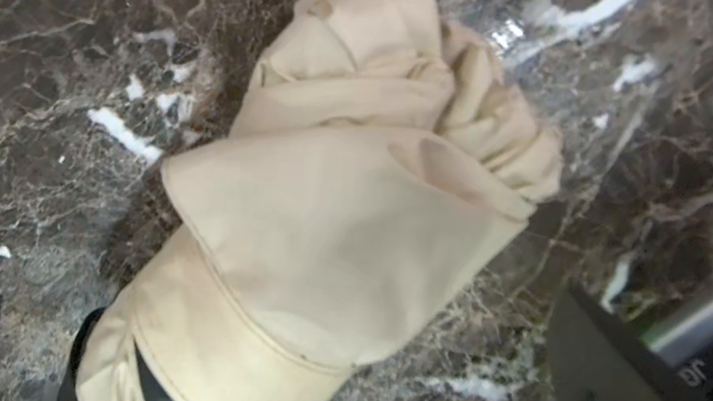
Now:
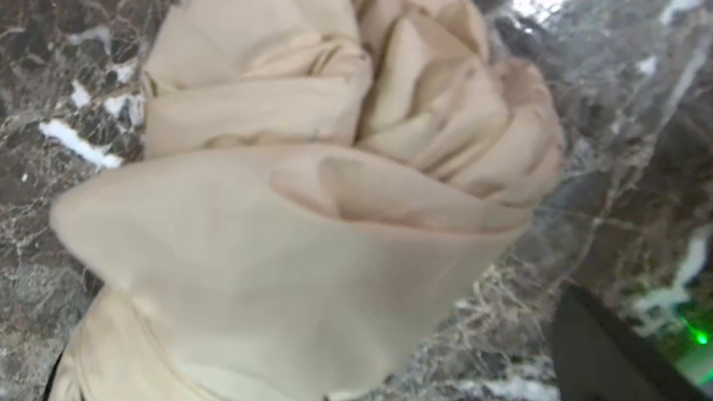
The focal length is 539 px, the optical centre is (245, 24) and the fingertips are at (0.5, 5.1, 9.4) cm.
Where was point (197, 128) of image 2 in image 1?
[312, 111]
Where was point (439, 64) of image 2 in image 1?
[497, 85]
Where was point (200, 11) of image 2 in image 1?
[335, 20]
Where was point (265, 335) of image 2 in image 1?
[342, 285]
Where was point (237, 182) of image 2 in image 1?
[355, 151]
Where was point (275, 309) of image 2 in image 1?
[359, 261]
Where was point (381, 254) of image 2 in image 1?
[449, 222]
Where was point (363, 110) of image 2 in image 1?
[444, 111]
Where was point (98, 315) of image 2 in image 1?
[156, 278]
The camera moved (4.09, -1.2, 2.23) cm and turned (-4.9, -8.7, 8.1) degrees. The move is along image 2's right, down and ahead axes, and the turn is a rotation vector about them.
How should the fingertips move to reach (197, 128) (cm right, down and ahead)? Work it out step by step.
Match in image 1: (312, 111)
Lens distortion: small
Corrected for the turn = (312, 111) rotated by (4.9, 8.7, -8.1) degrees = (405, 50)
Parallax in x = 405 - 197 = 208 px
Pixels from centre = 405 - 245 = 160 px
Depth = (focal length · move right - pixels from centre · move ahead) / parallax = (539 · 4.09 - 160 · 2.23) / 208 = (2204.51 - 356.8) / 208 = 1847.71 / 208 = 8.9 cm
Right of the camera = (x - centre x) · depth / focal length = (197 - 245) · 8.9 / 539 = -0.8 cm
Down from the camera = (y - centre y) · depth / focal length = (128 - 24) · 8.9 / 539 = 1.7 cm
From the fingertips = (right, down, depth) - fingertips = (-0.8, 1.7, 8.9) - (0.5, 5.1, 9.4) = (-1.3, -3.4, -0.5) cm
If I closed now, would that point be between the fingertips? no
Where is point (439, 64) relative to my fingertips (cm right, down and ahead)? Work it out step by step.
Match in image 1: (497, 85)
Lens distortion: small
Corrected for the turn = (497, 85) rotated by (4.9, 8.7, -8.1) degrees = (607, -3)
Parallax in x = 607 - 439 = 168 px
Pixels from centre = 607 - 245 = 362 px
Depth = (focal length · move right - pixels from centre · move ahead) / parallax = (539 · 4.09 - 362 · 2.23) / 168 = (2204.51 - 807.26) / 168 = 1397.25 / 168 = 8.3 cm
Right of the camera = (x - centre x) · depth / focal length = (439 - 245) · 8.3 / 539 = 3.0 cm
Down from the camera = (y - centre y) · depth / focal length = (64 - 24) · 8.3 / 539 = 0.6 cm
From the fingertips = (right, down, depth) - fingertips = (3.0, 0.6, 8.3) - (0.5, 5.1, 9.4) = (2.5, -4.5, -1.1) cm
If I closed now, would that point be between the fingertips? no
